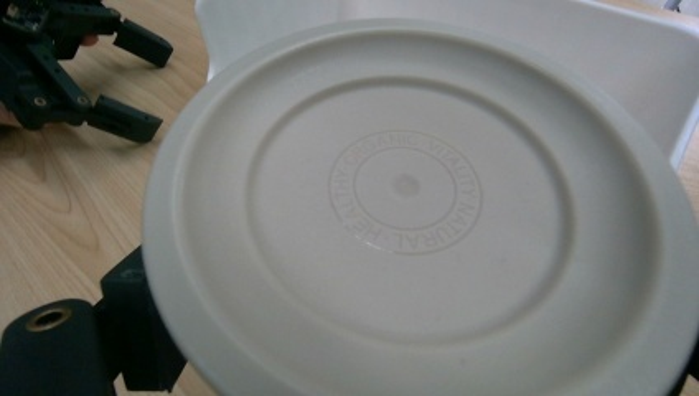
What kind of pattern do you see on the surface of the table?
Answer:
Light wood grain
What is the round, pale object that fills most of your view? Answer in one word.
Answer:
Plate
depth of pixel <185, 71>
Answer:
31.3 centimeters
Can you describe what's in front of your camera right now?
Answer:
A pale, round piece of tableware takes up most of the view, with a ring of embossed lettering at its center. Behind it is a white tray or bin on a light wooden table. Black gripper parts show at the upper left and along the lower edges.
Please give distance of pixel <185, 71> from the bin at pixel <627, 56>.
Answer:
31.8 centimeters
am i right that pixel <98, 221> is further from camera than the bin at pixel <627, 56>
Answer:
yes
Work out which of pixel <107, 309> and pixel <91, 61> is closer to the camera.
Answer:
pixel <107, 309>
